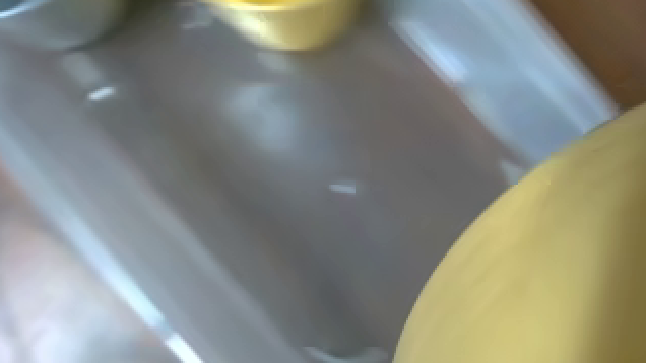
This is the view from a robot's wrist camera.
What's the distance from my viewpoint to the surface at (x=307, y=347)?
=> About 345 millimetres
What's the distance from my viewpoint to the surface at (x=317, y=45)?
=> About 353 millimetres
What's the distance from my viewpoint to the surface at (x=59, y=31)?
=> About 312 millimetres
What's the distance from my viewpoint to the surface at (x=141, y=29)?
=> About 361 millimetres
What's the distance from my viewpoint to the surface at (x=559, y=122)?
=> About 347 millimetres
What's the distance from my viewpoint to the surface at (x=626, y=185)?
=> About 73 millimetres
